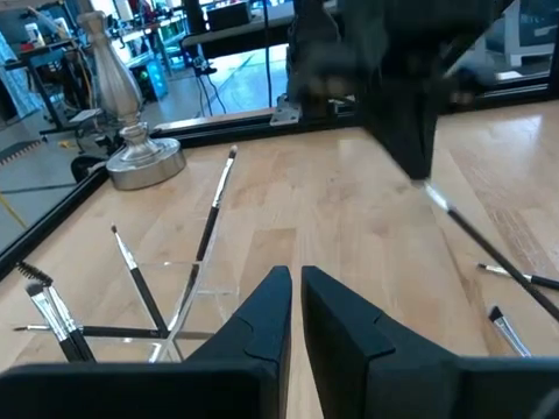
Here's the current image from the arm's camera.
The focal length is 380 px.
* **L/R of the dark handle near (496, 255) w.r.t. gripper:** Right.
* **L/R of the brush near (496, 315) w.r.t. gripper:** Right.
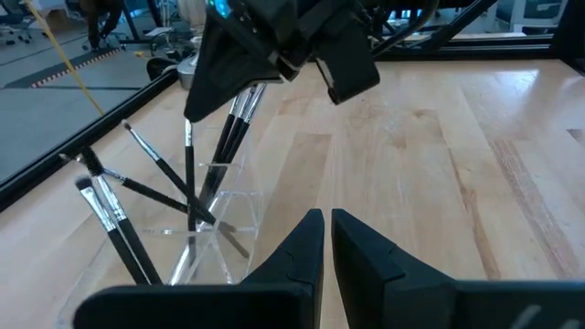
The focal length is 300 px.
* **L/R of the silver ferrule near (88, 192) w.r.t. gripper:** Left.
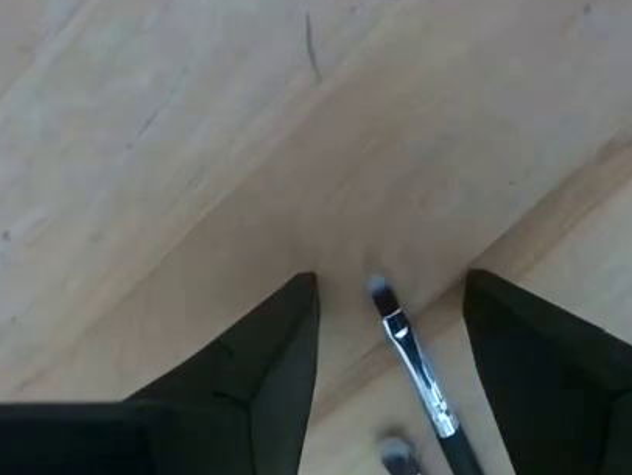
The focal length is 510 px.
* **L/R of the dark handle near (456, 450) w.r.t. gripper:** Right.
